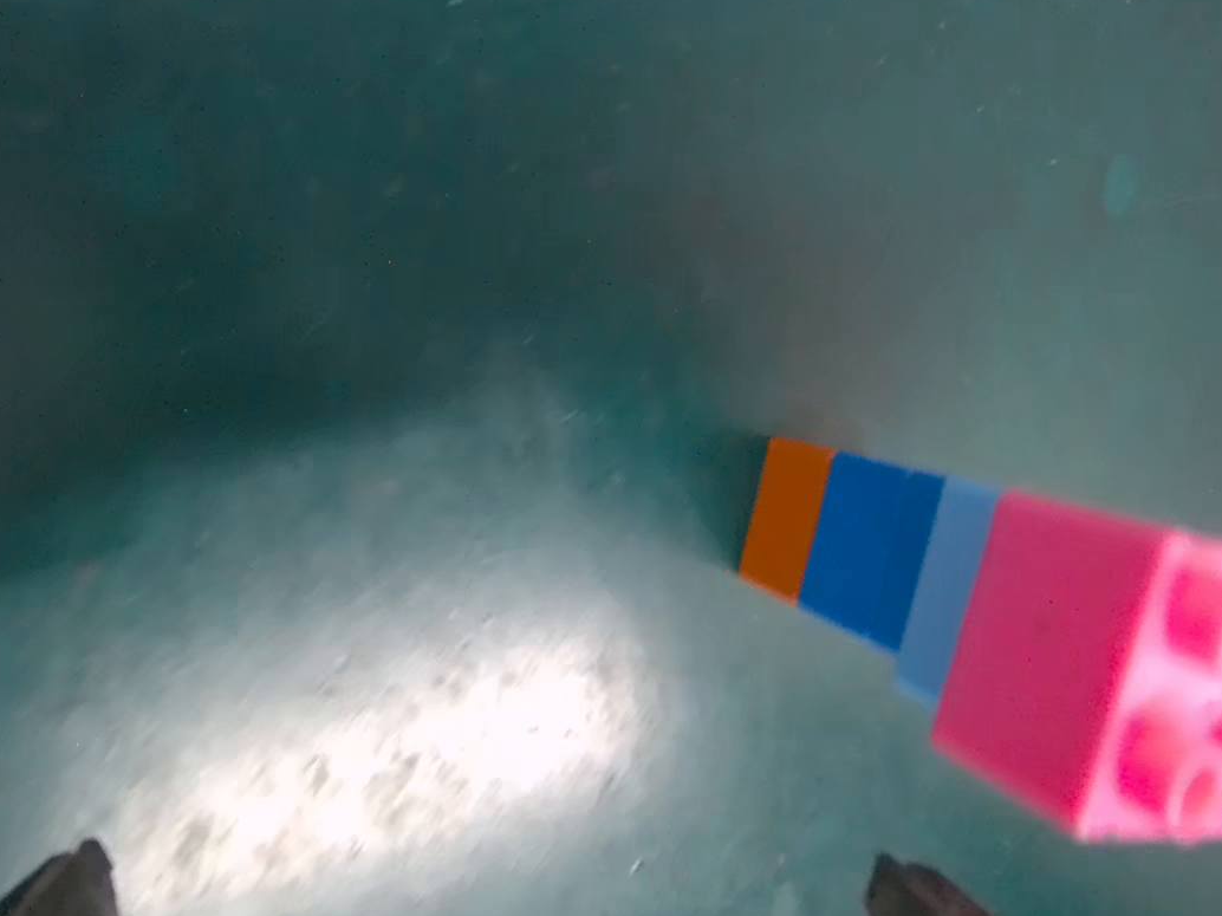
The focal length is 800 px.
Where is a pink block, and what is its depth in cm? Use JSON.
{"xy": [1144, 640], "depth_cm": 8.4}
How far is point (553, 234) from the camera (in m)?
0.15
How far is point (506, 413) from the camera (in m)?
0.15
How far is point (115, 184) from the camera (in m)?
0.12
